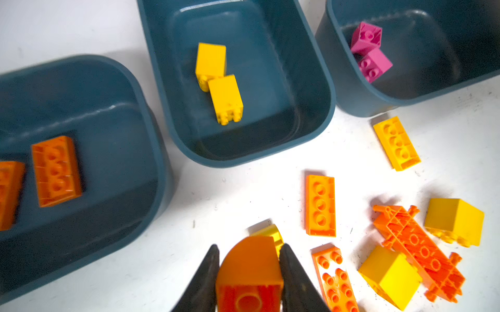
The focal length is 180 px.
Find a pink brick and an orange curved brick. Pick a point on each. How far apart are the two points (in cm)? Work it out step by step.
Pink brick: pixel (367, 36), depth ≈ 25.2 cm
Orange curved brick: pixel (320, 185), depth ≈ 21.2 cm
Offset across the image ≈ 21.1 cm
Depth offset = 25.2 - 21.2 = 4.0 cm
Total distance = sqrt(offset across the image^2 + depth offset^2) = sqrt(21.1^2 + 4.0^2) = 21.5 cm
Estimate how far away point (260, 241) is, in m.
0.095
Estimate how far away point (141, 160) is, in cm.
20.4
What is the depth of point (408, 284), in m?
0.178
